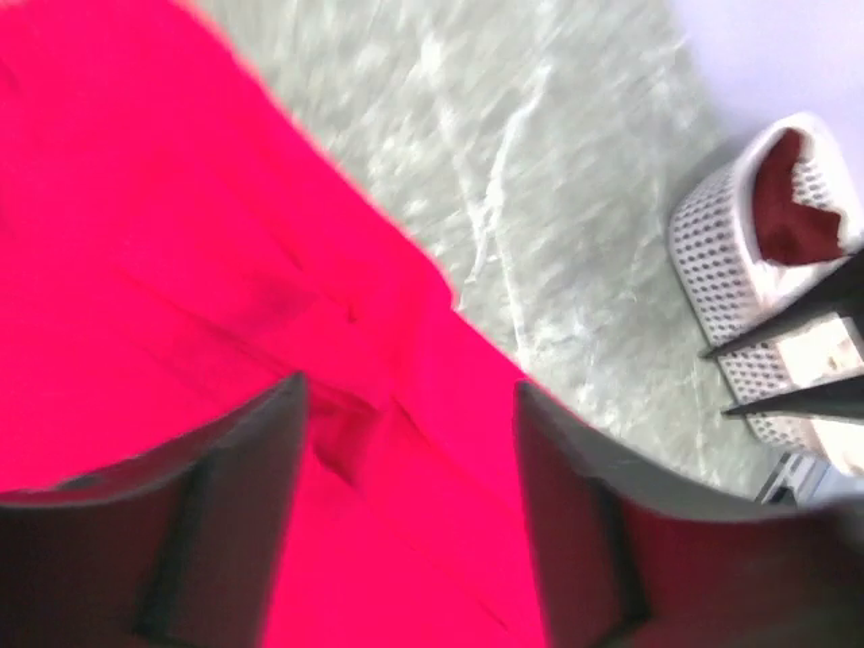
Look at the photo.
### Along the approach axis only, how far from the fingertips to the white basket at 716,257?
roughly 28.3 centimetres

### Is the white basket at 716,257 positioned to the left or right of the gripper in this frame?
right

